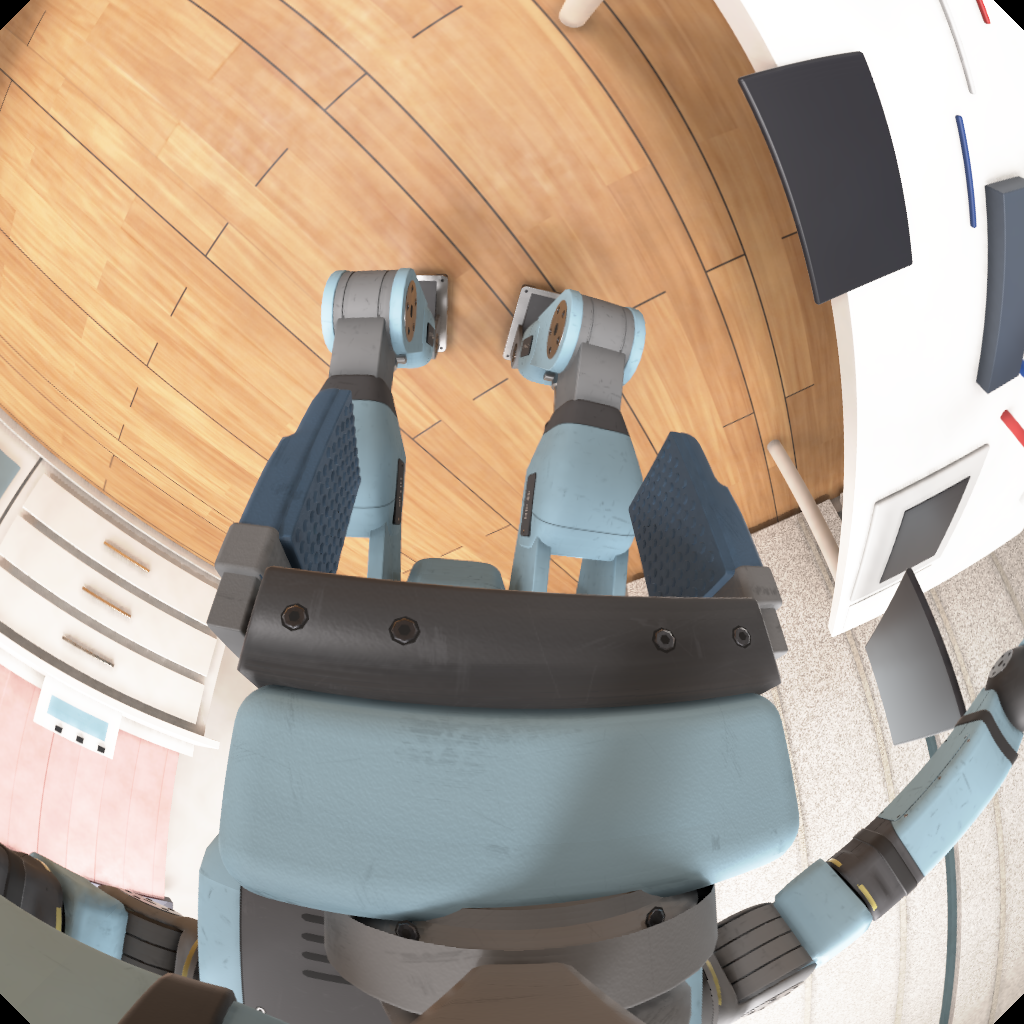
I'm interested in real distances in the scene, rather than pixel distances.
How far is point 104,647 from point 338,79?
7.645 feet

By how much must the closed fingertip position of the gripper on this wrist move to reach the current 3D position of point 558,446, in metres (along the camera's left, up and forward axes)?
(-0.058, 0.062, 0.379)

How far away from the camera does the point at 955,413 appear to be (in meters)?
0.369

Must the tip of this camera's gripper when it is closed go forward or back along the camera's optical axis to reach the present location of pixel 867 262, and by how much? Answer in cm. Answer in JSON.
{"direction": "forward", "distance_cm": 11.5}

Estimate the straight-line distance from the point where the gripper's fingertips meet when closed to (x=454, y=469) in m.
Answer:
1.378

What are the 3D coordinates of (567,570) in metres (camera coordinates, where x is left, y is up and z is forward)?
(-0.267, -0.281, 2.014)

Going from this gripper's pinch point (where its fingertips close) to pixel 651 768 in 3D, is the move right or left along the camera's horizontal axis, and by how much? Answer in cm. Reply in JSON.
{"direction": "right", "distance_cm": 2.2}

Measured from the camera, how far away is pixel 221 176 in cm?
64.5

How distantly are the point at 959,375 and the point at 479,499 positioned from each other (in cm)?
149.0

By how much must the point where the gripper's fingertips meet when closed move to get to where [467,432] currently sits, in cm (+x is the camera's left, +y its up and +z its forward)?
(14.4, 24.1, 122.9)

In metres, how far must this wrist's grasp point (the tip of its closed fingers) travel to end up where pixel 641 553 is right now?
0.055

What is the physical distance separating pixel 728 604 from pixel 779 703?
1722 mm

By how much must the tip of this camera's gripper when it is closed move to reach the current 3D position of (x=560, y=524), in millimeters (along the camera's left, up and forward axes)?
(-58, -33, 365)

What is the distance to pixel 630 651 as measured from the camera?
6.5 cm

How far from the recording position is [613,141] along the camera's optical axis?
68.2 centimetres

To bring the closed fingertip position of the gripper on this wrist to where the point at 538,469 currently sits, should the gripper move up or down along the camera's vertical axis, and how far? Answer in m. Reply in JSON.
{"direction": "up", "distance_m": 0.036}

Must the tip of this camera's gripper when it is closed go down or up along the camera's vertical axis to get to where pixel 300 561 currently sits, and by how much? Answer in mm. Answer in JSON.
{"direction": "down", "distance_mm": 28}

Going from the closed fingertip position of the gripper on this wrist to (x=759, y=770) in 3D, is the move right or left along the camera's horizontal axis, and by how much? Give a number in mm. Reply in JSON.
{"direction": "right", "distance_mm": 42}

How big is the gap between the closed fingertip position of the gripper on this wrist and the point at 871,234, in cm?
41.0

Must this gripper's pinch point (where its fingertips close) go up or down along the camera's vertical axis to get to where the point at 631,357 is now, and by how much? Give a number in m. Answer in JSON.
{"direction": "up", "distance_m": 0.200}
